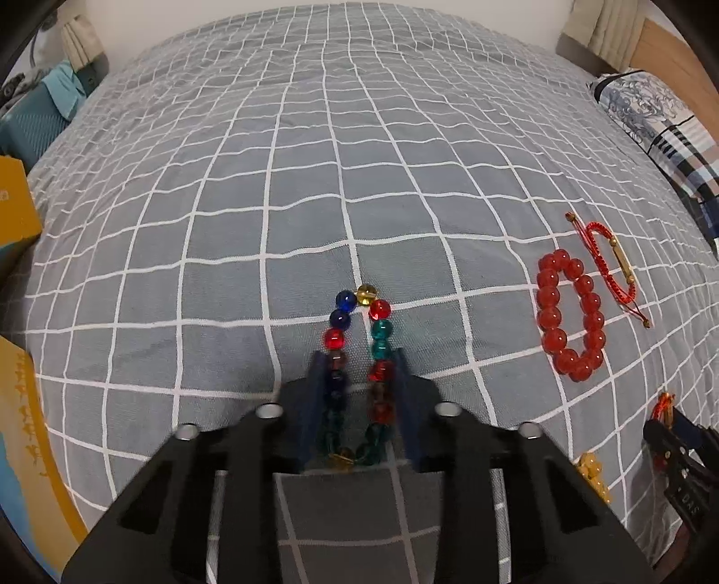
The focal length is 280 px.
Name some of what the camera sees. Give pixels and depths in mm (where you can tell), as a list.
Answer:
- multicoloured bead bracelet (380,330)
- grey checked bedspread (314,179): 167 mm
- pillow (664,130)

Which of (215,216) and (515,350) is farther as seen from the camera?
(215,216)

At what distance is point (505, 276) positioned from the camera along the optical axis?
138mm

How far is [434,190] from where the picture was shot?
167mm

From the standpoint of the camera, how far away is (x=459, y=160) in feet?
0.622

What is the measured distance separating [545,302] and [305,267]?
0.438 feet

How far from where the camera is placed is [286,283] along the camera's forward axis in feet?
0.432

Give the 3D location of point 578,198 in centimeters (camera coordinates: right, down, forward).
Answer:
(20.3, -8.9, 18.3)

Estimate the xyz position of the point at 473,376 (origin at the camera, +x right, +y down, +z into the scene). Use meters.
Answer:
(0.052, 0.036, 0.113)

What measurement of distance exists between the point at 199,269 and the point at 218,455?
4.07 inches

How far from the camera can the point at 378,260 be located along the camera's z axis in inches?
5.40

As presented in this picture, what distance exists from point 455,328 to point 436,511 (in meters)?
0.085

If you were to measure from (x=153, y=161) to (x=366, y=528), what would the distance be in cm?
32.0

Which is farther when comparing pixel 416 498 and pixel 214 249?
pixel 214 249

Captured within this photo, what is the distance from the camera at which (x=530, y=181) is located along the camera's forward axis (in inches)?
7.30

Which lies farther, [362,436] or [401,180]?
[401,180]

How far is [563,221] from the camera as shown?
16.6cm

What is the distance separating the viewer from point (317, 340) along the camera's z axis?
0.391 feet
